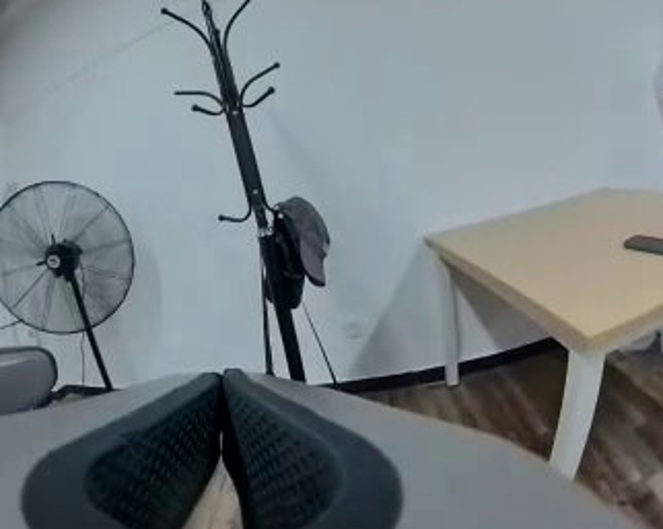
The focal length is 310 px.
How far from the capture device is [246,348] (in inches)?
68.96

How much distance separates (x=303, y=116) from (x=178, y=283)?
3.801ft

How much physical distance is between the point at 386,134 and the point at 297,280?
2.869ft

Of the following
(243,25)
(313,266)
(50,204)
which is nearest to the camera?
(313,266)

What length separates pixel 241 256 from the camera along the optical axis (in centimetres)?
162.9

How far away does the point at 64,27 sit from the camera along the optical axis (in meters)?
1.24

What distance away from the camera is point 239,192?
1550mm

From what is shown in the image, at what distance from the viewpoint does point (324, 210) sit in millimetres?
1562

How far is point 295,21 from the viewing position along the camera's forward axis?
4.406ft

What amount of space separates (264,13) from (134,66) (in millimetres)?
836

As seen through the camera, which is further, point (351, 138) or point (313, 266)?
point (351, 138)

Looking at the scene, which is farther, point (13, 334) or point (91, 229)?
point (13, 334)

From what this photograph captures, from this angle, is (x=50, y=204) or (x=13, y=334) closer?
(x=50, y=204)

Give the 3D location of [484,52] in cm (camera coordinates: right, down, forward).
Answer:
(82.5, -97.6, 138.7)

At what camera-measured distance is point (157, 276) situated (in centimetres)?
165.7

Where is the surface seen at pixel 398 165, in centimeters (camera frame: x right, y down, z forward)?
(33.2, -45.7, 151.3)

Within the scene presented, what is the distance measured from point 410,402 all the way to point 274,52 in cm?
190.2

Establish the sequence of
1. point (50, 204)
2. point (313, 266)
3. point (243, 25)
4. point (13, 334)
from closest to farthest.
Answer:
point (313, 266) < point (50, 204) < point (243, 25) < point (13, 334)

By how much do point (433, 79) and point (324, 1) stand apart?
26.40 inches

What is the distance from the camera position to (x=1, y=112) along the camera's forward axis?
4.412ft

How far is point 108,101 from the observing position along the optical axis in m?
1.40

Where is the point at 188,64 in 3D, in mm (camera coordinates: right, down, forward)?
(-716, -1105, 1380)

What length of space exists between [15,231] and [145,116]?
1030 mm
